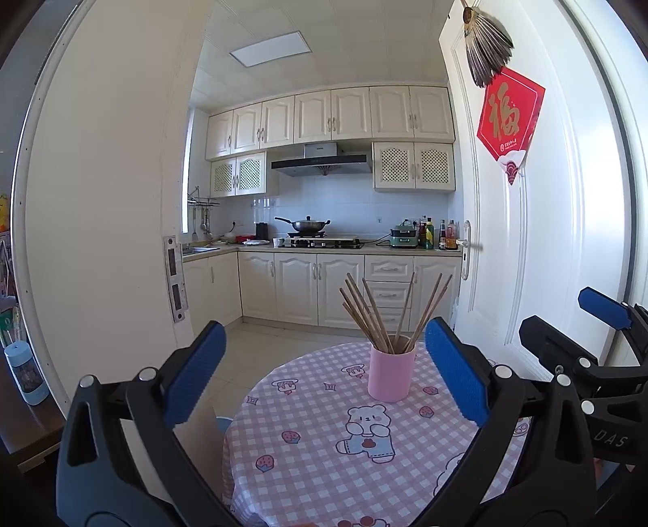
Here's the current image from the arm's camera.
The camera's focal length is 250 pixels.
**i need the depth for the spot at [156, 125]
[centimeters] Reply in plain English.**
The spot at [156, 125] is at a depth of 26.9 cm.

**If you measured straight from the spot at [538, 200] to the spot at [422, 288] with a ruler, what would you get, in centimeters? Reply in plain English.**
The straight-line distance between the spot at [538, 200] and the spot at [422, 288] is 151.2 cm.

**More than 130 cm between the camera and the spot at [422, 288]?**
Yes

**The spot at [452, 88] — depth, in centimeters? Reply in plain English.**
The distance from the camera to the spot at [452, 88] is 87.2 cm.

**The spot at [114, 256] from the spot at [156, 125], distance, in centimeters? Reply in plain English.**
As the crow flies, the spot at [114, 256] to the spot at [156, 125] is 19.4 cm.

